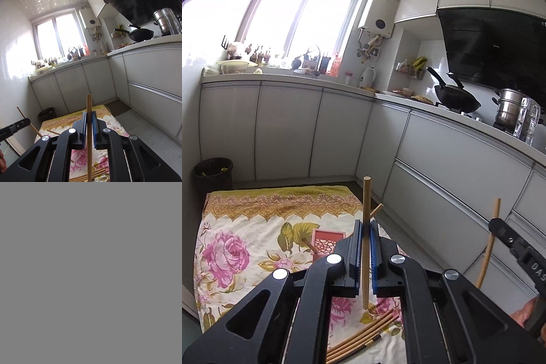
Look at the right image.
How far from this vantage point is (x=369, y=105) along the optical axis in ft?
3.92

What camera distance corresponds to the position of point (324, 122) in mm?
1093

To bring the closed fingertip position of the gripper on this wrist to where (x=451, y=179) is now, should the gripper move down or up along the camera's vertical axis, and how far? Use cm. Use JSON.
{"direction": "up", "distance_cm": 4.6}

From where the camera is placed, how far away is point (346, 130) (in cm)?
121.7

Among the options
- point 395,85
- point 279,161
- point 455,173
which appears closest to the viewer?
point 455,173

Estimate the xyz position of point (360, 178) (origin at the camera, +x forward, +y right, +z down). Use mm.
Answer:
(1416, -26, -31)

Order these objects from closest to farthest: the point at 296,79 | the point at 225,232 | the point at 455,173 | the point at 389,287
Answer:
the point at 389,287, the point at 225,232, the point at 455,173, the point at 296,79

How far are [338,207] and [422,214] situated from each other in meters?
0.51

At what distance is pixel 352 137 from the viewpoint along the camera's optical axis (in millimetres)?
1267

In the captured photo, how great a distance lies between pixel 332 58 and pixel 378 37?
1.720 feet

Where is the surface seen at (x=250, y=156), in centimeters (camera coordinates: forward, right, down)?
(91.9, -72.4, -16.0)

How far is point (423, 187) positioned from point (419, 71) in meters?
1.21

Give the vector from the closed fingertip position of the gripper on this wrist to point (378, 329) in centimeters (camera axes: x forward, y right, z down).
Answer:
(13.4, 2.7, 27.7)

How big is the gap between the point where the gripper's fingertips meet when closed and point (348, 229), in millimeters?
439

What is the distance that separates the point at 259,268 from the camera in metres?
0.33

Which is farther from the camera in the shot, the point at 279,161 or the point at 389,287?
the point at 279,161

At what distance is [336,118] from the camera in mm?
1123

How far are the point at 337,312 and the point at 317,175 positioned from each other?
3.566 feet

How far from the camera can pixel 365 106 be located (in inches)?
46.62

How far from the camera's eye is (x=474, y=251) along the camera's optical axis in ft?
2.12

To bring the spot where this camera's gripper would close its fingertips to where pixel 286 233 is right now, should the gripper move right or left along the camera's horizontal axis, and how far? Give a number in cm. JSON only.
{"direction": "left", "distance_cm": 23.3}

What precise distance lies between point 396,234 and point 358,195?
0.45 m

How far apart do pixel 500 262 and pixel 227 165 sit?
1.47 meters

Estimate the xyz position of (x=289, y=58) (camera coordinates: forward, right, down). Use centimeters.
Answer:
(119.7, -69.7, -115.3)

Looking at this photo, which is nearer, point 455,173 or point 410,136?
point 455,173

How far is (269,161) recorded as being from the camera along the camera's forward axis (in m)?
1.01

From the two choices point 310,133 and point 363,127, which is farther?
point 363,127
